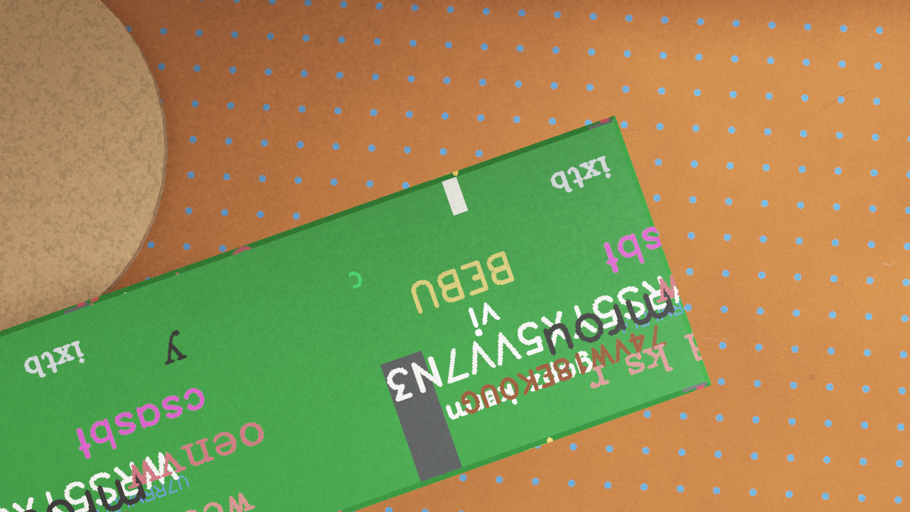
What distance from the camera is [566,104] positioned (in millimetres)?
349

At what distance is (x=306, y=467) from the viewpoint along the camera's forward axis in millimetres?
185

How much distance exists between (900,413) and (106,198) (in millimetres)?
200

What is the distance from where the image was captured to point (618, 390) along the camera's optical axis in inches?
7.30

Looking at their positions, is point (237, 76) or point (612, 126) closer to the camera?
point (612, 126)

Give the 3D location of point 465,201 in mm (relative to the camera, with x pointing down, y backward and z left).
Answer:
(-7, -187, -1)

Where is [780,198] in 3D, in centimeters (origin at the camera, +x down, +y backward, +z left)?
(-1.4, -34.8, -8.0)

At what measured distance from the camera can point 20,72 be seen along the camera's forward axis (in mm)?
346

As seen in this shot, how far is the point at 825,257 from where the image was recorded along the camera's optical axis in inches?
13.67

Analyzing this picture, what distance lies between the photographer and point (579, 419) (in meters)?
0.185

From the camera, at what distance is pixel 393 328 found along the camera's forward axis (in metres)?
0.186

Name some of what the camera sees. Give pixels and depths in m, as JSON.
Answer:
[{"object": "box", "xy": [357, 348], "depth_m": 0.186}]

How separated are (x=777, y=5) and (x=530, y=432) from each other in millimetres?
198

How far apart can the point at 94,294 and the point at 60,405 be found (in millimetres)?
162

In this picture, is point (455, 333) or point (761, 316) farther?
point (761, 316)

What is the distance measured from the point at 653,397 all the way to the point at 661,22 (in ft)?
0.601

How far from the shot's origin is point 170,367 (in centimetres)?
18.6

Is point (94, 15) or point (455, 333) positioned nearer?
point (455, 333)
